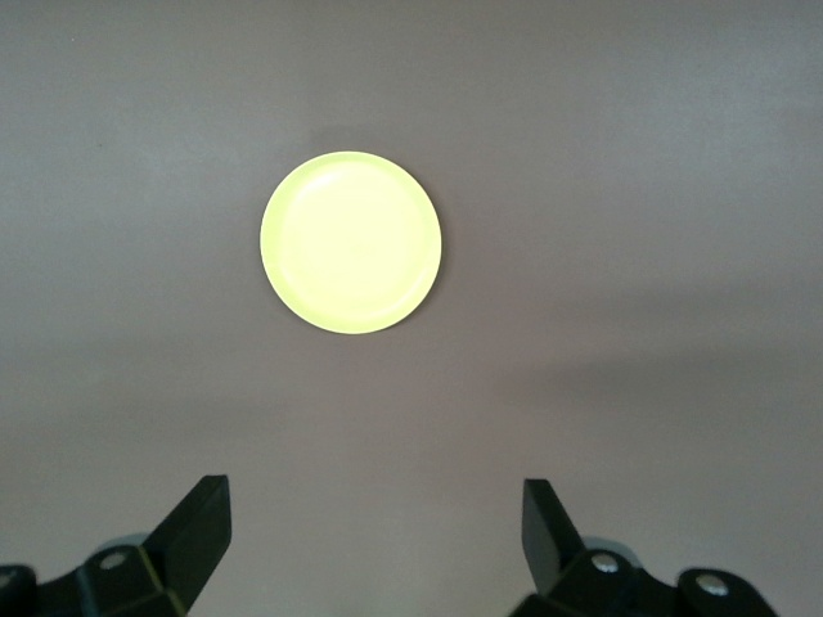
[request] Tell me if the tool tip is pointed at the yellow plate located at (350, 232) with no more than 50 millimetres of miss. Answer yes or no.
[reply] no
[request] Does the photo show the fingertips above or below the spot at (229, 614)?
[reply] above
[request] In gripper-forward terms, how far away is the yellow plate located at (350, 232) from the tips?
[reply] approx. 367 millimetres
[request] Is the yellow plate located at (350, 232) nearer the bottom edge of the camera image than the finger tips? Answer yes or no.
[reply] no
